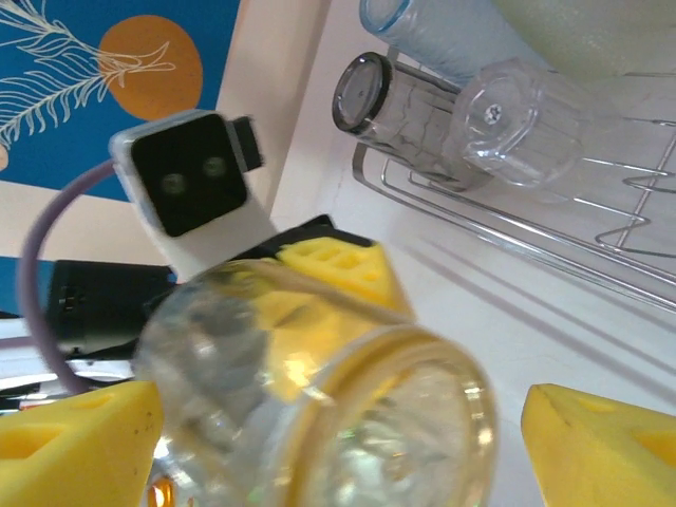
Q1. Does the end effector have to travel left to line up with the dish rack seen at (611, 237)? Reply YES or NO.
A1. NO

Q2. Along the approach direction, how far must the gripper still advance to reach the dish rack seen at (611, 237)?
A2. Still 20.9 cm.

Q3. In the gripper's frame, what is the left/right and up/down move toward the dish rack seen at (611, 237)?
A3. Move 19.9 cm to the right and 5.3 cm down.

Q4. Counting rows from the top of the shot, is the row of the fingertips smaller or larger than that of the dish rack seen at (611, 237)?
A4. The row number is larger for the fingertips.

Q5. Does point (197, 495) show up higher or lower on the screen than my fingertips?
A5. Point (197, 495) is lower in the photo.

